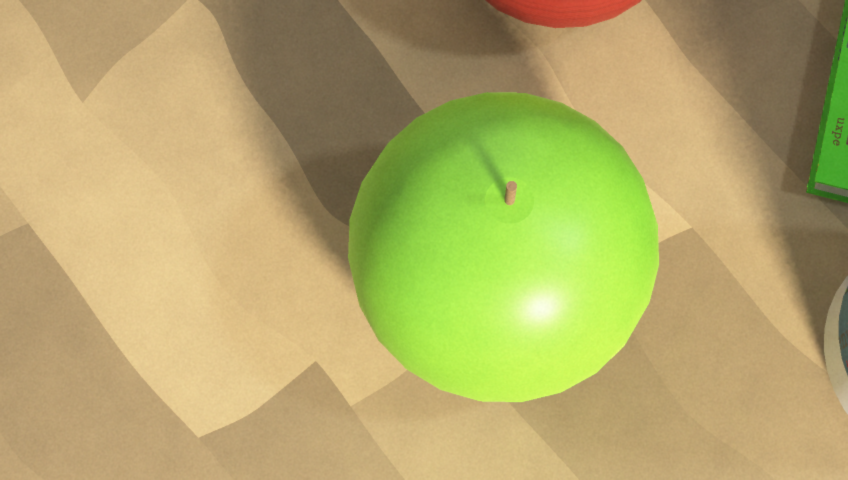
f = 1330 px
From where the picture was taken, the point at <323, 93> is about forty-one centimetres away.
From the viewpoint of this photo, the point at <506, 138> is thirty-three centimetres away.
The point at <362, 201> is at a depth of thirty-four centimetres.
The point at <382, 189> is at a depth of thirty-three centimetres.
